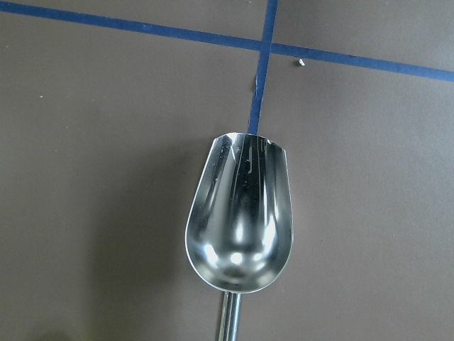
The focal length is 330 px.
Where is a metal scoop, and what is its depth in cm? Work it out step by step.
Pixel: (238, 227)
Edge pixels: (186, 225), (290, 251)
Span in pixels = √((290 − 186)² + (251 − 225)²) = 107 px
Physical span ≈ 9.9 cm
Depth = focal length × physical span ÷ span in pixels = 330 × 9.9 ÷ 107 = 30.5 cm
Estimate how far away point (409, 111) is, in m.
0.334
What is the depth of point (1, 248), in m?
0.331
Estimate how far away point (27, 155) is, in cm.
32.9
